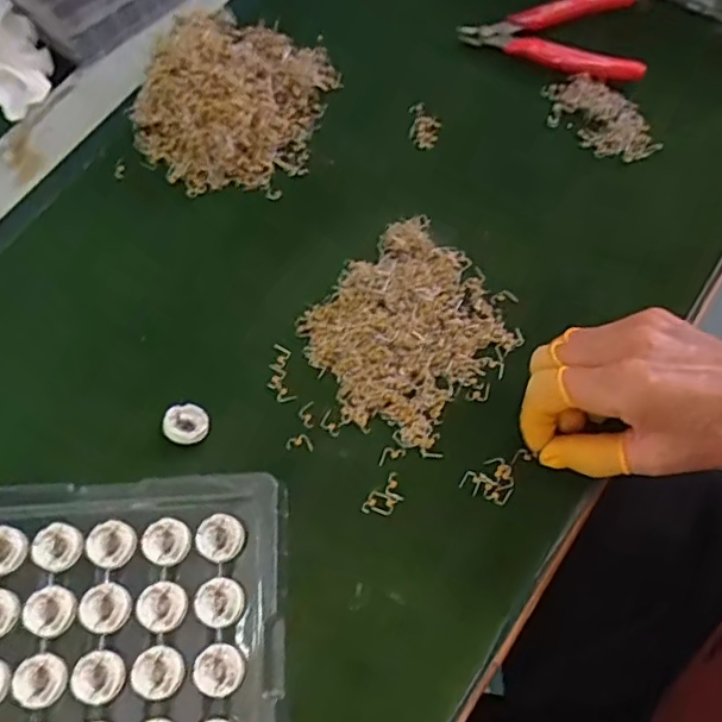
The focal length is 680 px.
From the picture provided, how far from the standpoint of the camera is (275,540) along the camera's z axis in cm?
34.0

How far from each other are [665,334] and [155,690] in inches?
11.52

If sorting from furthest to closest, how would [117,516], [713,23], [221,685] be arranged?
[713,23], [117,516], [221,685]

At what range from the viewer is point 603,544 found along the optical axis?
1.498 ft

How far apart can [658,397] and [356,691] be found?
0.649 feet

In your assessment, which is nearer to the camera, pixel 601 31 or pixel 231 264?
pixel 231 264

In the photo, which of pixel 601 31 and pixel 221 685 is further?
pixel 601 31

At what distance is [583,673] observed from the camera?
450mm

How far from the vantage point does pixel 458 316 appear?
39.3 cm

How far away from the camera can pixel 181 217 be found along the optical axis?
0.44 metres

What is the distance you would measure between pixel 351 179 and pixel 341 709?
316mm

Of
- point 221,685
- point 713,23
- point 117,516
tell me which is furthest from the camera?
point 713,23

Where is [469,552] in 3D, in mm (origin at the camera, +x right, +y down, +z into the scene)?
(56, 99, 343)

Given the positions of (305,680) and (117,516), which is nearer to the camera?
(305,680)

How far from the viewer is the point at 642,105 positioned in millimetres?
455

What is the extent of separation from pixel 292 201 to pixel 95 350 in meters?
0.15

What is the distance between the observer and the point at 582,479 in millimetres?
343

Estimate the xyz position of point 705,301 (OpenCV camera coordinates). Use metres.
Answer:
(0.208, -0.036, 0.405)

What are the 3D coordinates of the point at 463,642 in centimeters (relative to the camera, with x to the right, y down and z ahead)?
(5.1, 13.9, 32.6)

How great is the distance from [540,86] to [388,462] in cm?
27.8

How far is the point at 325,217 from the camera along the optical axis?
433 millimetres

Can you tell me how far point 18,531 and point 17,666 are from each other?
0.07 meters

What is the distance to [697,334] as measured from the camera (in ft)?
1.06
